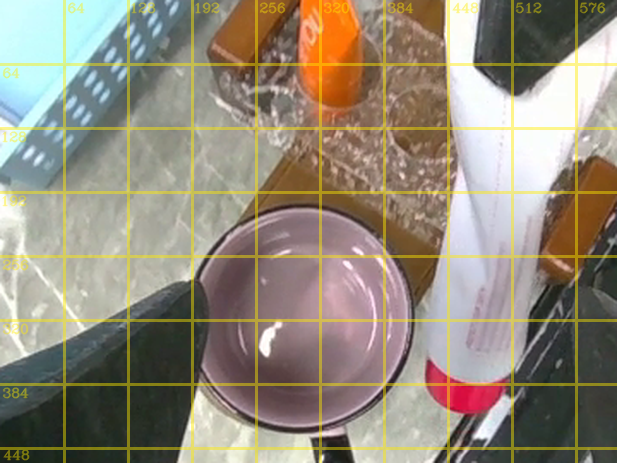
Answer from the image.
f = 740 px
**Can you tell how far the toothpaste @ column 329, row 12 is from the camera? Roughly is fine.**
Roughly 0.27 m.

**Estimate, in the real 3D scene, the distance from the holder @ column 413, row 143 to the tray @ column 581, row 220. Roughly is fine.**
Roughly 0.08 m.

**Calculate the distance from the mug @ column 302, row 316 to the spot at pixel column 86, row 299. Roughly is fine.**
Roughly 0.12 m.

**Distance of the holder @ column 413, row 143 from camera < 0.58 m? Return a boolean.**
True

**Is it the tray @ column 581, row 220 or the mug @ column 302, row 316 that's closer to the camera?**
The tray.

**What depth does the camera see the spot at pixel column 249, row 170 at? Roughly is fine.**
Roughly 0.42 m.

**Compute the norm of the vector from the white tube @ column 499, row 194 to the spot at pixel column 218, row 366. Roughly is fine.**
Roughly 0.17 m.

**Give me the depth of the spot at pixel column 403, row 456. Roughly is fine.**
Roughly 0.40 m.

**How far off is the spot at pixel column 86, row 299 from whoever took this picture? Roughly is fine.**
Roughly 0.41 m.

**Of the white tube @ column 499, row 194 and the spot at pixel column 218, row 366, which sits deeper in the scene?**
The spot at pixel column 218, row 366.

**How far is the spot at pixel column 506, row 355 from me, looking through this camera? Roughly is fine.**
Roughly 0.21 m.

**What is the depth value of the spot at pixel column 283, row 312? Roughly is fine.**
Roughly 0.37 m.

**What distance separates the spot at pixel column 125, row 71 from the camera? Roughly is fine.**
Roughly 0.40 m.

